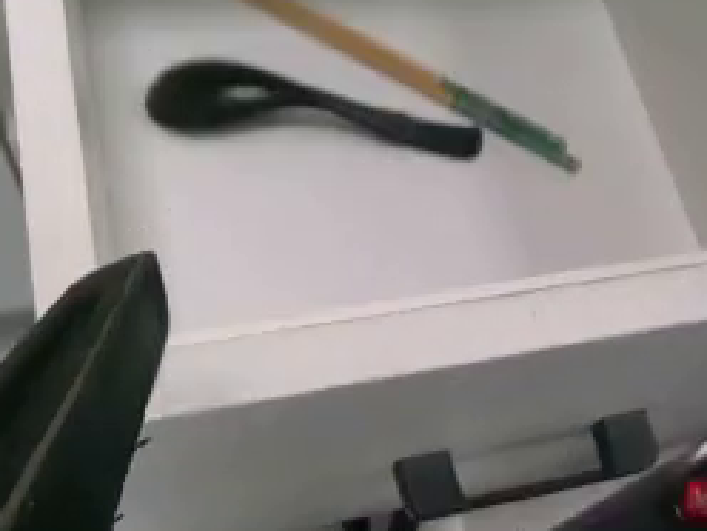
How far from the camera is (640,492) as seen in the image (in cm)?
55.5

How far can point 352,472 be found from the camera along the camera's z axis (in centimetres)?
32.6

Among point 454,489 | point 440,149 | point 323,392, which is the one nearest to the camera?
point 323,392

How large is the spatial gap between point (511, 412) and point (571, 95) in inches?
9.28

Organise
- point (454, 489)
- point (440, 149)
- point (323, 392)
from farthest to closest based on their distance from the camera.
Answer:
point (440, 149) > point (454, 489) > point (323, 392)

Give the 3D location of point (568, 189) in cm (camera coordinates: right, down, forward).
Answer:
(10.6, -3.7, 45.6)

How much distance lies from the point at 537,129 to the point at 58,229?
0.861 feet

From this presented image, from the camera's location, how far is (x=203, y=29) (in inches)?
18.21

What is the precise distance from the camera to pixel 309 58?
1.529 ft

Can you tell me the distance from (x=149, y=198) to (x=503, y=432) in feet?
0.632

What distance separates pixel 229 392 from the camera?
228 mm

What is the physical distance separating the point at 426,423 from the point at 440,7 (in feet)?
0.897

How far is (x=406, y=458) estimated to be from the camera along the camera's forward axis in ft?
1.040

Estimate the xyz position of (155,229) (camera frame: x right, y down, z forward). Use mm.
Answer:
(-84, -15, 412)

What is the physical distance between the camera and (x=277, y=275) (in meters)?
0.415

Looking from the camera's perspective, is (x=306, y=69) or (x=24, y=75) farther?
(x=306, y=69)

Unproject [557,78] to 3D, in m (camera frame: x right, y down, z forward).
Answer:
(0.105, -0.096, 0.480)

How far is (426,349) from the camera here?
0.238 m

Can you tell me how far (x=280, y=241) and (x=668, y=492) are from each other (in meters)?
0.300

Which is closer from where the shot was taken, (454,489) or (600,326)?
(600,326)

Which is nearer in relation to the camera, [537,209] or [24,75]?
[24,75]

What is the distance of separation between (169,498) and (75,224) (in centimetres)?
9.2

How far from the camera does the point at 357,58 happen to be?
0.469 m
